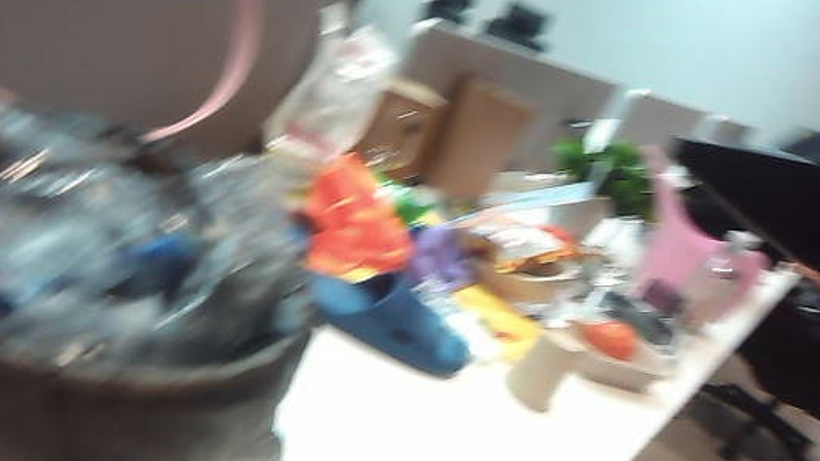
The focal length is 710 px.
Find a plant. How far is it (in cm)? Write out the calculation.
Location: (626, 182)
Opposite edges: (574, 138), (653, 201)
Apparent span = √((653 − 574)² + (201 − 138)²) = 101 px
Actual span ≈ 22.4 cm
Distance from the camera = focal length × actual span / apparent span = 710 × 22.4 / 101 = 157.5 cm
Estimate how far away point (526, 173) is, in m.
1.999
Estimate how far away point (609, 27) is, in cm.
459.7
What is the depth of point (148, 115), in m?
0.924
